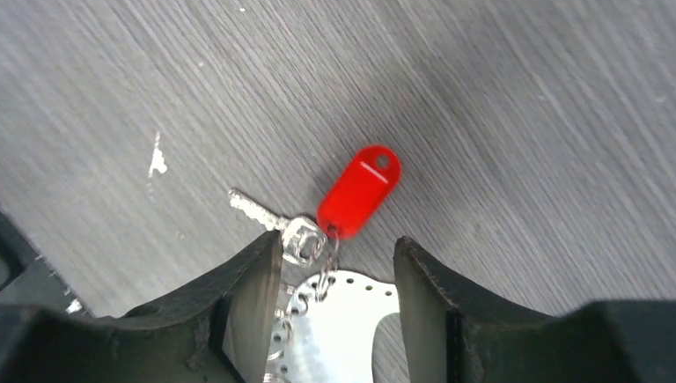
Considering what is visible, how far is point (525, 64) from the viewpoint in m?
0.148

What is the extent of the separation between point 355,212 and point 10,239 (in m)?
0.200

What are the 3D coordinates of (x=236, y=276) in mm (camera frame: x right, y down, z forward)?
(-26, 22, 97)

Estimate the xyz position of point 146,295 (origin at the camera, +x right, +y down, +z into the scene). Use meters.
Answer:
(-0.106, 0.058, 0.211)

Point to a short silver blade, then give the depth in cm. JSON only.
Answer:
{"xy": [258, 213], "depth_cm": 18.5}

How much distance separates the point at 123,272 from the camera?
0.210 m

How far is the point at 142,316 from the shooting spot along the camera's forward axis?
6.8 cm

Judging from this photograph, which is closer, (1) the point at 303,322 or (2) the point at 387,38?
(2) the point at 387,38

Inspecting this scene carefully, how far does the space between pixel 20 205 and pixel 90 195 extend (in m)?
0.046

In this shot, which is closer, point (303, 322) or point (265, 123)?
point (265, 123)

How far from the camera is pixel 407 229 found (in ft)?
0.571

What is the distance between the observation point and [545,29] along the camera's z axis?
0.469 feet

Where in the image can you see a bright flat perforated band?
(340,332)

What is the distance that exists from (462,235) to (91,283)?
0.204 meters

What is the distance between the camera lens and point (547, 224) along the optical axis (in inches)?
6.38

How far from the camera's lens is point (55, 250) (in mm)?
214

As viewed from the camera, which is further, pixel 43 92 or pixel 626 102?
pixel 43 92

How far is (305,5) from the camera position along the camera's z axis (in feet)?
0.513

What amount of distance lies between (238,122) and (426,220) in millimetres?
97
